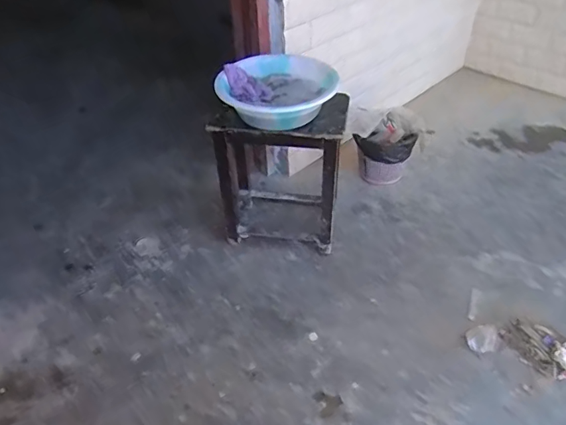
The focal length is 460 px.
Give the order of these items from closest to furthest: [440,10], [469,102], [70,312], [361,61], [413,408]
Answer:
[413,408], [70,312], [361,61], [440,10], [469,102]

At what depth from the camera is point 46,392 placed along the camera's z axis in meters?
1.202

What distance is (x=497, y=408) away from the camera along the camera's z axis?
1146 mm

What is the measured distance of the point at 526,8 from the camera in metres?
2.161

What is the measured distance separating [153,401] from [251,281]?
1.481 ft

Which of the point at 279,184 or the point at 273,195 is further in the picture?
the point at 279,184

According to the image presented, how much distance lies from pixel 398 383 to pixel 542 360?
394 mm

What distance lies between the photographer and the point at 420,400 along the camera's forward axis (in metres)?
1.178

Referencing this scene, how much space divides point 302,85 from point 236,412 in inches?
36.05

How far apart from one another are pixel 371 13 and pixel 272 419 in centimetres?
153.7

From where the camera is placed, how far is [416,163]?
191.9cm

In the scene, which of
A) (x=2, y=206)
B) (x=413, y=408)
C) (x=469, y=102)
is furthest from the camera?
(x=469, y=102)

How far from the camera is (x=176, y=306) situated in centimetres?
141.9

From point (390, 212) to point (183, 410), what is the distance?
1.038 m

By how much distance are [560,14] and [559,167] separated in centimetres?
75.3

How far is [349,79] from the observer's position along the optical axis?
188.1 cm

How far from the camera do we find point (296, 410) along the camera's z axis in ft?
3.812

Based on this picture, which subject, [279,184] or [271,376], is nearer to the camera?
[271,376]

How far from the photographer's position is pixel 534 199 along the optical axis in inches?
70.30

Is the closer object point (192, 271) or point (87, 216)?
point (192, 271)

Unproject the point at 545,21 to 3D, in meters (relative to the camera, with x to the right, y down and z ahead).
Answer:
(1.236, -0.898, 2.167)

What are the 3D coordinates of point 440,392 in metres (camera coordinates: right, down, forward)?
(0.409, 0.464, 1.191)

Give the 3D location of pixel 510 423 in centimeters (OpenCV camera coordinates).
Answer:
(55.2, 51.0, 111.6)
